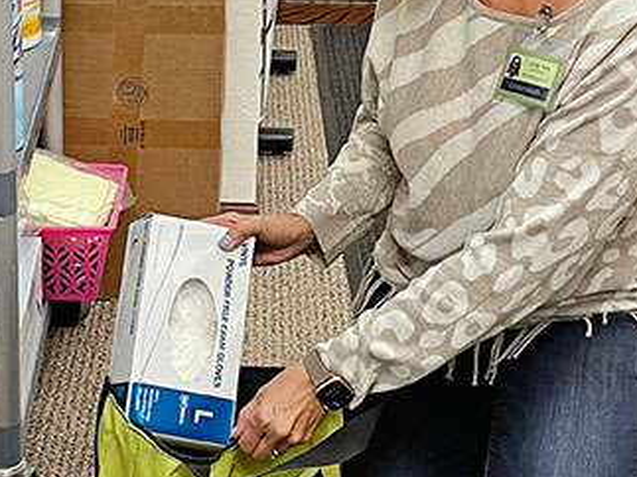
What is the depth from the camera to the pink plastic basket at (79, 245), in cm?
240.4
